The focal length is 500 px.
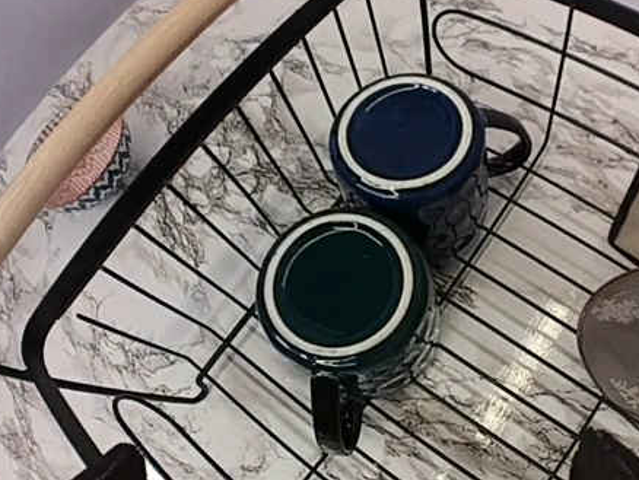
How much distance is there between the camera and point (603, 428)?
258 millimetres

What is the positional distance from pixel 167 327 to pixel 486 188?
251mm

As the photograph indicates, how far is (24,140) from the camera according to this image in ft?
1.731

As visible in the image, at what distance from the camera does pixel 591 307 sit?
0.640 feet

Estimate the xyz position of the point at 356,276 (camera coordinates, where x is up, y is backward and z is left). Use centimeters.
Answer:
(-1.7, -22.8, -1.7)

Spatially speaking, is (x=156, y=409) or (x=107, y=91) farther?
(x=156, y=409)

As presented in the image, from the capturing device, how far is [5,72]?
1.812ft

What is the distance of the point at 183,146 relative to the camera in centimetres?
22.8

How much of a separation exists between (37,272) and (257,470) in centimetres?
28.8

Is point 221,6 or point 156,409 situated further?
point 156,409

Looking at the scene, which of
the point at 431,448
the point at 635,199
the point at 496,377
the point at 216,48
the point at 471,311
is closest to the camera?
the point at 635,199

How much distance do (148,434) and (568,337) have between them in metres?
0.298

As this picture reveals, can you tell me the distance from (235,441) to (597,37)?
437mm

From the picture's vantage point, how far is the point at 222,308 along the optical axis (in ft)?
1.189

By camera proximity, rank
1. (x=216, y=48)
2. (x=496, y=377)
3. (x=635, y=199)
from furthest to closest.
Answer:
(x=216, y=48), (x=496, y=377), (x=635, y=199)

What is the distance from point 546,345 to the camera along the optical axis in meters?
0.289

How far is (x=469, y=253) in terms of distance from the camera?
1.075 ft

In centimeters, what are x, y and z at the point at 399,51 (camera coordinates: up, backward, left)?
(16.5, -41.7, -6.9)

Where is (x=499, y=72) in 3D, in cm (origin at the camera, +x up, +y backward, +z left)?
(13.8, -38.0, -14.8)

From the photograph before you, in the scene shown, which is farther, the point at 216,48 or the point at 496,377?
the point at 216,48

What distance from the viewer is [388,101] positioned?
260 millimetres

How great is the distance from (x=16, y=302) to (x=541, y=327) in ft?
1.489

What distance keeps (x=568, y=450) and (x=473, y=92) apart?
275 millimetres
